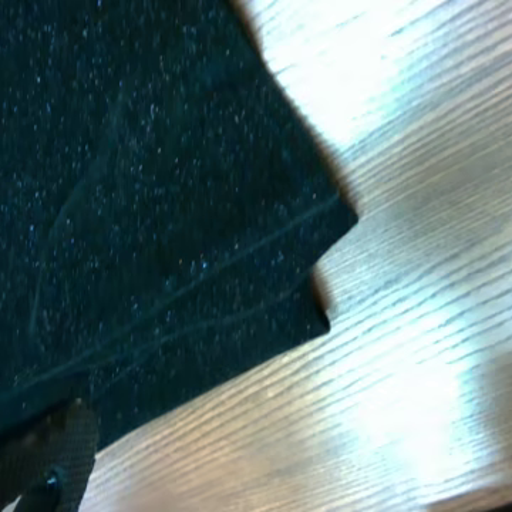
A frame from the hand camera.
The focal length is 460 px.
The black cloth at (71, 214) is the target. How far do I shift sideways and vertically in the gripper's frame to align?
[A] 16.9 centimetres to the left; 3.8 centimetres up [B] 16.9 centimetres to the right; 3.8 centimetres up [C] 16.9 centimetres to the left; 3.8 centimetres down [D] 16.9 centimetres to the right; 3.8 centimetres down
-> [C]
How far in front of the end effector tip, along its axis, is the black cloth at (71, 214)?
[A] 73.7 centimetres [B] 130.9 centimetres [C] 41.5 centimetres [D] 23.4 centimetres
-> [D]
